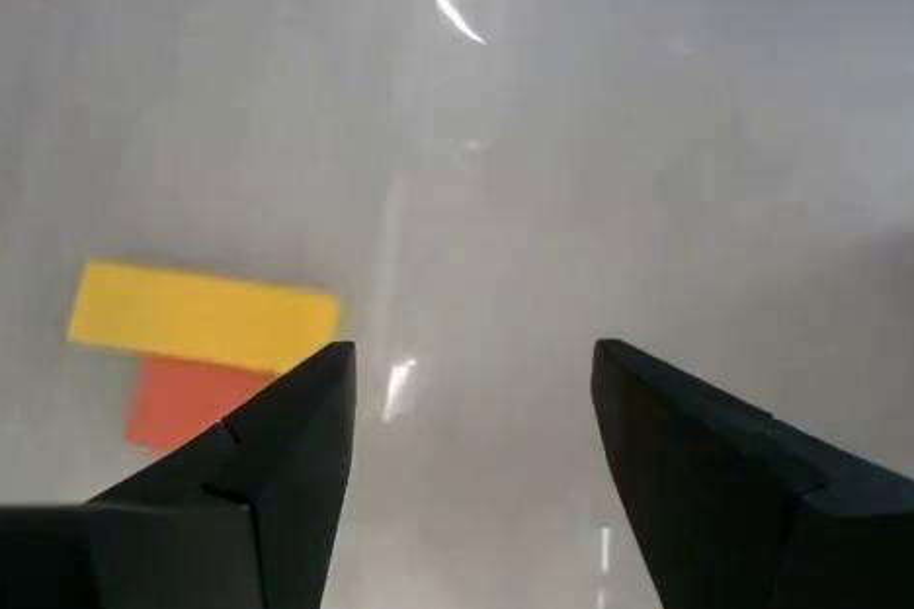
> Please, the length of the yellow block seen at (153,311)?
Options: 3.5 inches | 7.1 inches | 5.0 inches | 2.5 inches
3.5 inches
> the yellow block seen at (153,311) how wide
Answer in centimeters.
2.7 centimeters
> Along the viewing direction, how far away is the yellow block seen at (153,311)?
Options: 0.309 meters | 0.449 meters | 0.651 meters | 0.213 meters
0.213 meters
